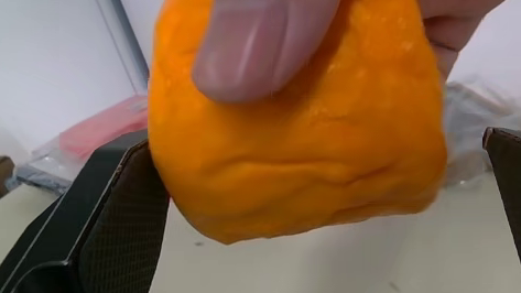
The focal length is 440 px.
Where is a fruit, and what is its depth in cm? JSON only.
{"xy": [293, 126], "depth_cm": 7.7}
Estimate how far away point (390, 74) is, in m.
0.080
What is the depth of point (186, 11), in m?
0.080
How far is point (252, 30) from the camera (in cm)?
6.5
